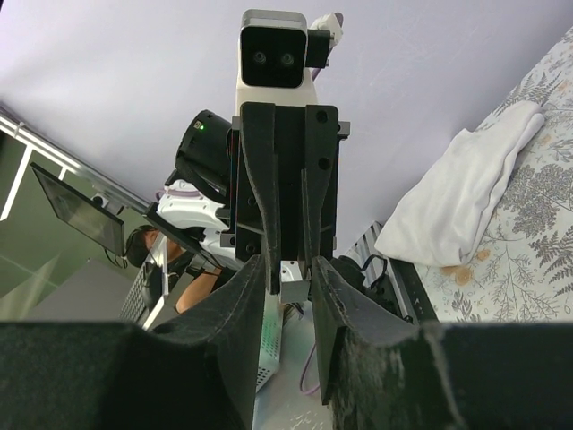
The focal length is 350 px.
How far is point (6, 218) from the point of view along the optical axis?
76.87 inches

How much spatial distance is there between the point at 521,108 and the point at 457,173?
0.135 meters

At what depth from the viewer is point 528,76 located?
624 mm

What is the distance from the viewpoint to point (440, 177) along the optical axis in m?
0.659

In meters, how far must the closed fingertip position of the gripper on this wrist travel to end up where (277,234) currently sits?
0.023

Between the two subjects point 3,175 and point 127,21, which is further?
point 3,175

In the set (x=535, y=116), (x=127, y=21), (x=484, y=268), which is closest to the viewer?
(x=484, y=268)

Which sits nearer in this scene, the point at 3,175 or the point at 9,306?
the point at 3,175

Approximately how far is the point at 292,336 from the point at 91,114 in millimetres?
700

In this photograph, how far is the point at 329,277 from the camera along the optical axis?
0.111 m

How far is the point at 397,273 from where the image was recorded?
634mm

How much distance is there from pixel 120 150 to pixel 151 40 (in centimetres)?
25.8

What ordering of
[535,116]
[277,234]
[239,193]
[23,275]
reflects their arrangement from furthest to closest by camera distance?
[23,275] → [535,116] → [239,193] → [277,234]

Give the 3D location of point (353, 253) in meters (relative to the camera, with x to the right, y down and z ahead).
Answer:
(0.153, 0.082, 0.844)

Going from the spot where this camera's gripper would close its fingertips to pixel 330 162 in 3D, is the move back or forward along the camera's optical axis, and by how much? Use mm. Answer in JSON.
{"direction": "forward", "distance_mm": 60}

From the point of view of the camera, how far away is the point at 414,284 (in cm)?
57.0

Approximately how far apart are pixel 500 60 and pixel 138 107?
29.60 inches

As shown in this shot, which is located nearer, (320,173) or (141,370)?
(141,370)

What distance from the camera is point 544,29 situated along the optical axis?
65.0 cm

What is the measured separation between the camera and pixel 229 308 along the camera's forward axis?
8.6 centimetres

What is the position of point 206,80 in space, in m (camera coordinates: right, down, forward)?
(-0.174, -0.290, 0.730)

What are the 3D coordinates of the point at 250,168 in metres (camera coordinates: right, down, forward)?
(-0.022, -0.029, 0.200)

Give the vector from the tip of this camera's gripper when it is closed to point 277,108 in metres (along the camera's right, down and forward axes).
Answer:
(-0.007, -0.090, 0.077)

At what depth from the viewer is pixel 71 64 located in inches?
28.85

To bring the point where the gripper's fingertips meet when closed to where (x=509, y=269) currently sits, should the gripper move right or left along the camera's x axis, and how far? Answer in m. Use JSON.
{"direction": "right", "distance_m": 0.267}

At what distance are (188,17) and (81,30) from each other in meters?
0.225

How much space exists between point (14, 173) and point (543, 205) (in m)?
2.378
